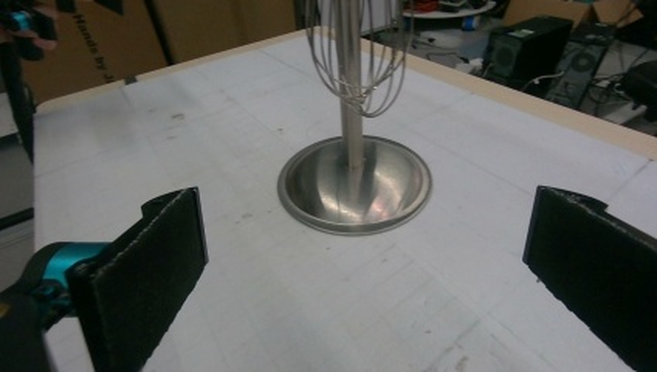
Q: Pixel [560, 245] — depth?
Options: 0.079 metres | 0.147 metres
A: 0.079 metres
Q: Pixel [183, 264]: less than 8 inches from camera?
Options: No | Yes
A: Yes
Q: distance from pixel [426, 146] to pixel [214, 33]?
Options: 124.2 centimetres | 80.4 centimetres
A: 124.2 centimetres
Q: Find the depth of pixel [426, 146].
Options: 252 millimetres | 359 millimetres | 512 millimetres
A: 359 millimetres
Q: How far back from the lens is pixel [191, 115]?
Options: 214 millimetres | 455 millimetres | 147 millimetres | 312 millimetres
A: 455 millimetres
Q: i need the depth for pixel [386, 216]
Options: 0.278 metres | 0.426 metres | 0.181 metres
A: 0.278 metres
